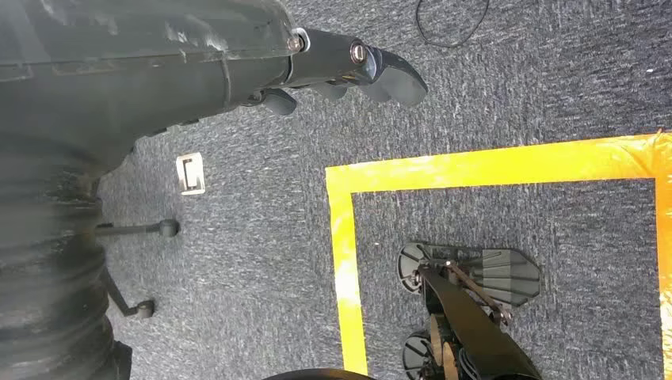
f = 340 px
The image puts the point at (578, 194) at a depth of nineteen inches.
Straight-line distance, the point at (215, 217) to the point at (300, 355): sixteen inches.
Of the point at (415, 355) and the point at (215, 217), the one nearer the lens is the point at (415, 355).
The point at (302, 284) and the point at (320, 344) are six inches apart.
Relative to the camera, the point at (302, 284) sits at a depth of thirty-one inches.
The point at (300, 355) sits thirty-two inches from the camera.
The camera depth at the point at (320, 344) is thirty inches.
